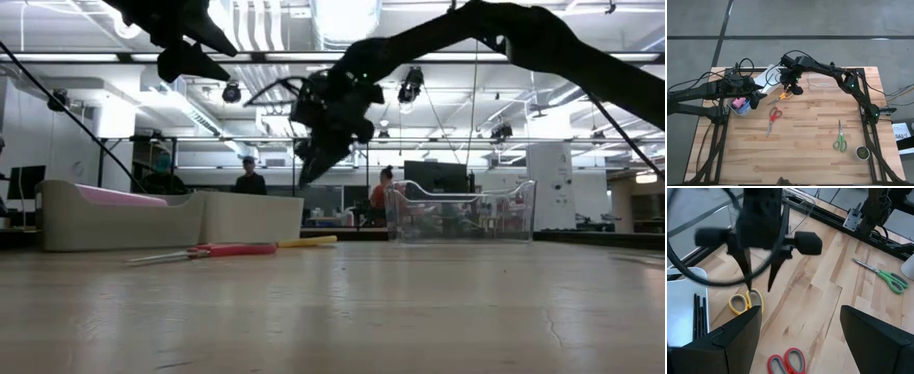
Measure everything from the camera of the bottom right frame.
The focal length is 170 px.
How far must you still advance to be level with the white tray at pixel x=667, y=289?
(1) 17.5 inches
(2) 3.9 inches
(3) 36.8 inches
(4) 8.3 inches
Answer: 4
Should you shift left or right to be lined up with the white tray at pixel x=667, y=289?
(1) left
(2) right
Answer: 1
